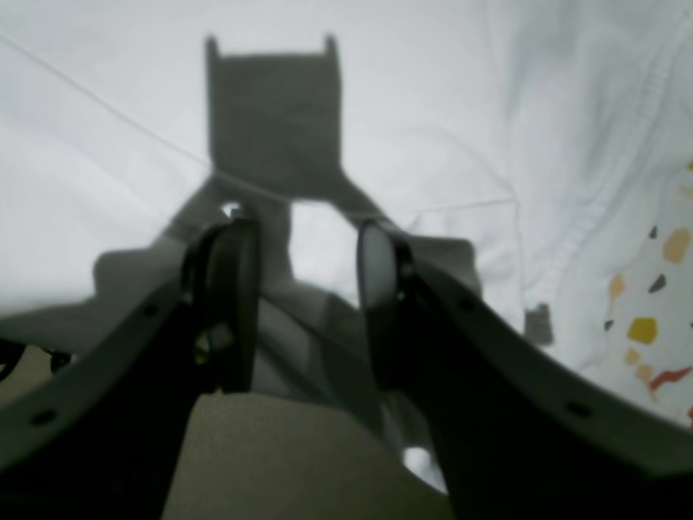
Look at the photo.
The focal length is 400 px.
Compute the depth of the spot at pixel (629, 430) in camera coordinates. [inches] 2 inches
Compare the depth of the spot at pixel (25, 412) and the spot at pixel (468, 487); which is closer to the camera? The spot at pixel (25, 412)
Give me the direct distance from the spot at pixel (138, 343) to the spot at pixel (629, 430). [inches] 3 inches
